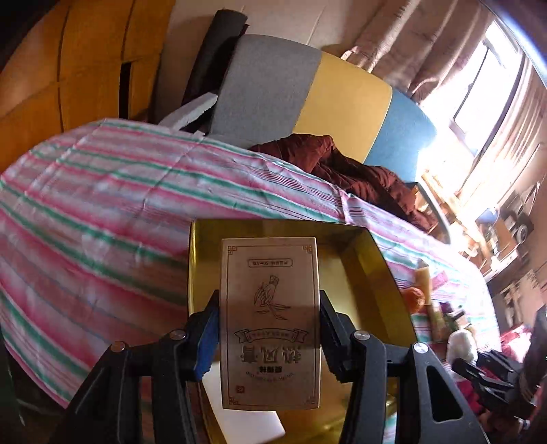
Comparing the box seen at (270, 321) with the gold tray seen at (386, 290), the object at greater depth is the gold tray.
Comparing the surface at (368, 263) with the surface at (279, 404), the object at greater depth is the surface at (368, 263).
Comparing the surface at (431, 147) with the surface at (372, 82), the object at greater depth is the surface at (431, 147).
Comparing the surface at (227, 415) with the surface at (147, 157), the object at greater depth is the surface at (147, 157).
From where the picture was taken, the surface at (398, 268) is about 37.3cm away.
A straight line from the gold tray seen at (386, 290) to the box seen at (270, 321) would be 25.7cm long.
